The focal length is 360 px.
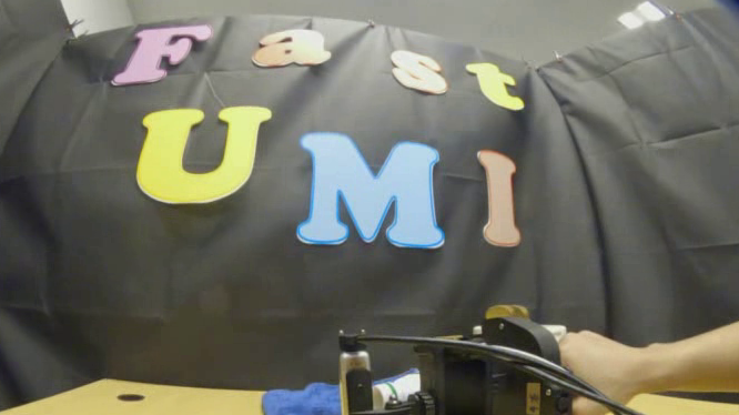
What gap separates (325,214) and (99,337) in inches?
25.61

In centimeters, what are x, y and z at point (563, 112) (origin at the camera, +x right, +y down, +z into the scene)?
(73.8, -45.9, 118.6)

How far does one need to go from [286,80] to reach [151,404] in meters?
1.004

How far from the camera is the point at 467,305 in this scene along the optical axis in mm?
864

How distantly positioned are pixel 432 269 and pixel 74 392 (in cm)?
90.2

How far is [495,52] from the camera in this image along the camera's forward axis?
1326 mm

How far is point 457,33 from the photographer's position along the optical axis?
1.361 metres

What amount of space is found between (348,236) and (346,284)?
0.126 m

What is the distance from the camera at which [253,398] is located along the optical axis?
61.0cm

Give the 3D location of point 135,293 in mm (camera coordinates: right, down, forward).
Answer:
(-530, 196, 669)

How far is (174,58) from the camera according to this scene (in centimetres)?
93.7

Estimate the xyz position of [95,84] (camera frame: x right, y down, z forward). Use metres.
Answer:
(-0.791, -0.504, 0.802)

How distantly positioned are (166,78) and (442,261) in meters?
0.985

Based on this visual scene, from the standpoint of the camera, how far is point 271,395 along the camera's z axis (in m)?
0.564

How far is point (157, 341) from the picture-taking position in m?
0.658

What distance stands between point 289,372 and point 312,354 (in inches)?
2.86

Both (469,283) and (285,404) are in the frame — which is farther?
(469,283)

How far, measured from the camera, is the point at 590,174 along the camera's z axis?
1038mm

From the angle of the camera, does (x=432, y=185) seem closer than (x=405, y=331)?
No

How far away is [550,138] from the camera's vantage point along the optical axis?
44.41 inches

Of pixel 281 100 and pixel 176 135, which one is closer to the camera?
pixel 176 135
